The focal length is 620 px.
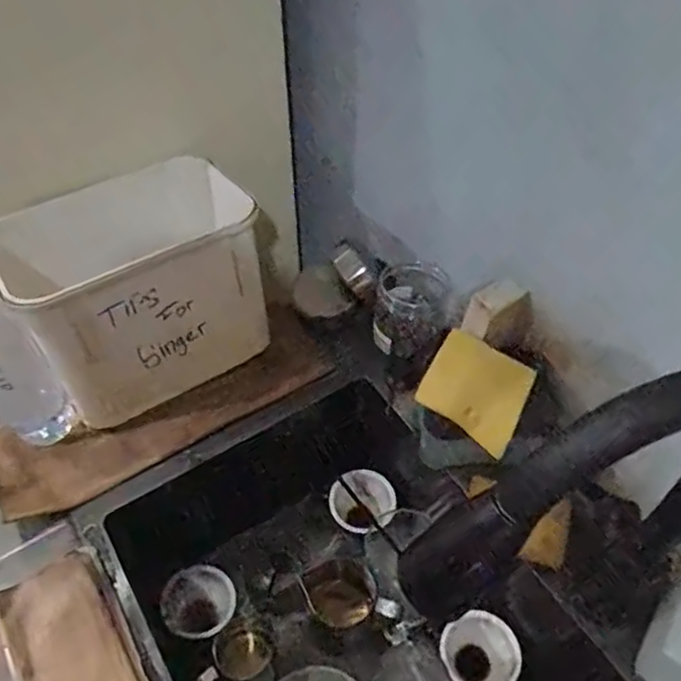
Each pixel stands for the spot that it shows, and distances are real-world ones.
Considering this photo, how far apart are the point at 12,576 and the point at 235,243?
1.306 feet

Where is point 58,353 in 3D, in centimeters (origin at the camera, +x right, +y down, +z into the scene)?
(-29.6, 1.4, 64.1)

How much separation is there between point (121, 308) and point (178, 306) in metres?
0.061

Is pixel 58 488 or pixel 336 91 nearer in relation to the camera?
pixel 58 488

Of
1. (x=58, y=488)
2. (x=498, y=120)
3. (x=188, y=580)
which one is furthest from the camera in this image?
(x=498, y=120)

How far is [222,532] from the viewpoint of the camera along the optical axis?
76.3 cm

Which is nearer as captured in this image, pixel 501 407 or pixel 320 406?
pixel 501 407

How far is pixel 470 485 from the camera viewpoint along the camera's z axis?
0.698 m

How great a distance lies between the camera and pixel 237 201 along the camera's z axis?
2.566 feet

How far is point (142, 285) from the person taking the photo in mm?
609

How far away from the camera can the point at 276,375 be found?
0.776m

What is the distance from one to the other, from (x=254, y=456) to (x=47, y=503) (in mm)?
230

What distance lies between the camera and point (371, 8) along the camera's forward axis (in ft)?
2.307

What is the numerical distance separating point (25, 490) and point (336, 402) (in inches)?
14.25

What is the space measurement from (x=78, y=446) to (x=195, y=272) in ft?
0.809

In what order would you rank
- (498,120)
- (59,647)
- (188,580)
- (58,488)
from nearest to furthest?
(59,647) → (58,488) → (188,580) → (498,120)

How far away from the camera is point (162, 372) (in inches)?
28.00

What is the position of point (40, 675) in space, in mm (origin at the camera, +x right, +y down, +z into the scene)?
(-289, 322, 591)

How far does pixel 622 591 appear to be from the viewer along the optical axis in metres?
0.597

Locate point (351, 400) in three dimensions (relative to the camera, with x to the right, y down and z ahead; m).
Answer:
(0.014, 0.075, 0.774)

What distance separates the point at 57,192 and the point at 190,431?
1.019 feet

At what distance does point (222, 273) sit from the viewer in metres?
0.657
